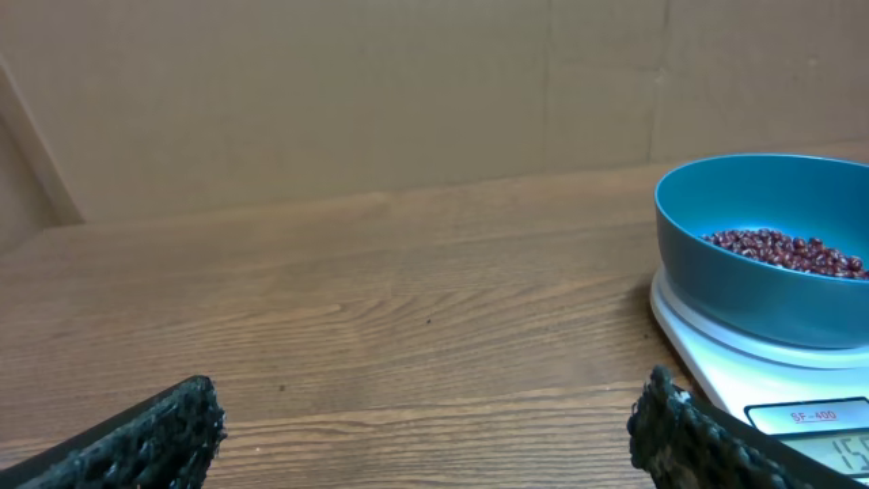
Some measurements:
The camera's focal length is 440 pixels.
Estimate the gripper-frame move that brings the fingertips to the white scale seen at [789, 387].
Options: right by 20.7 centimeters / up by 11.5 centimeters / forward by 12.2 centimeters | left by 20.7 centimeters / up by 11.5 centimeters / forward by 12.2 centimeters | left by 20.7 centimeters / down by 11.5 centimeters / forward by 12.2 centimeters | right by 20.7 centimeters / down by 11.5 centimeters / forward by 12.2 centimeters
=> right by 20.7 centimeters / down by 11.5 centimeters / forward by 12.2 centimeters
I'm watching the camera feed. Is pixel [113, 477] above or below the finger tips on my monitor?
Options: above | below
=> below
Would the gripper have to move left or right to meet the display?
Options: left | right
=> right
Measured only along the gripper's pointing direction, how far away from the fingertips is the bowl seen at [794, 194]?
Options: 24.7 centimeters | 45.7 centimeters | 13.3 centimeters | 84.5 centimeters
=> 24.7 centimeters
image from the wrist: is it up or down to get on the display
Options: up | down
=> down
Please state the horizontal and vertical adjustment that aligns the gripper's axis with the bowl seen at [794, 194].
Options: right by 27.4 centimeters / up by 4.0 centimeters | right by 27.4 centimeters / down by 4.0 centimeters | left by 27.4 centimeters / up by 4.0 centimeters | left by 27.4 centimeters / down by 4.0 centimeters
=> right by 27.4 centimeters / down by 4.0 centimeters
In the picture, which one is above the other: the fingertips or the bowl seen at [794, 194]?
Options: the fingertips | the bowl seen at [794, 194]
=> the bowl seen at [794, 194]
